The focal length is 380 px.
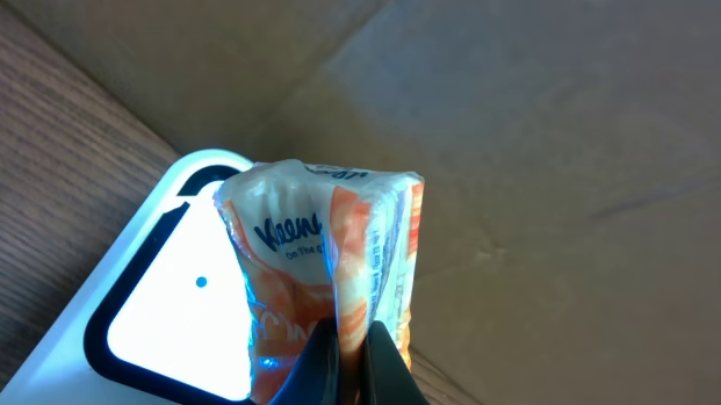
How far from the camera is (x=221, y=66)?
0.655 feet

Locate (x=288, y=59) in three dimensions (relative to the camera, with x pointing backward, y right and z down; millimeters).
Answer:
(-185, -36, -71)

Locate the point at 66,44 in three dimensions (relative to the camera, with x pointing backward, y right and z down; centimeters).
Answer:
(-21.7, -17.3, -9.3)

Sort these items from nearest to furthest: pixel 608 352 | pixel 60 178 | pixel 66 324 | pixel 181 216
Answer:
pixel 66 324 → pixel 181 216 → pixel 60 178 → pixel 608 352

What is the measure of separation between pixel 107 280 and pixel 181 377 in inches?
1.69

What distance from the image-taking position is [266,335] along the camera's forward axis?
103 mm

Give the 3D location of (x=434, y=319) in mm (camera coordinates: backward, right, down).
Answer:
(-286, 56, 89)

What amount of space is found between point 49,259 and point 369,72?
175mm

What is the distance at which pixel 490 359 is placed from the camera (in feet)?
0.981

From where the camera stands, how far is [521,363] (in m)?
0.290

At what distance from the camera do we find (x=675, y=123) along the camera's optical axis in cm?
14.9

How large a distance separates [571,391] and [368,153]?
253 mm

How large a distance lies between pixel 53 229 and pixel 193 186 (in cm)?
9.4

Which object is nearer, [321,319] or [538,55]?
[321,319]

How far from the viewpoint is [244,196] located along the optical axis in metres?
0.091

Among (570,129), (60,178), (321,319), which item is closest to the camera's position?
(321,319)

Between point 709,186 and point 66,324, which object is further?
point 709,186

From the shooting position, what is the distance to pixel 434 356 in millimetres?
321

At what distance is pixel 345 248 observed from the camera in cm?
8.1

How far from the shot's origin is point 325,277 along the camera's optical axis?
3.62 inches

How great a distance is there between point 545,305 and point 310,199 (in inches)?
8.30

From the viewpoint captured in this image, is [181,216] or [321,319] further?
[181,216]
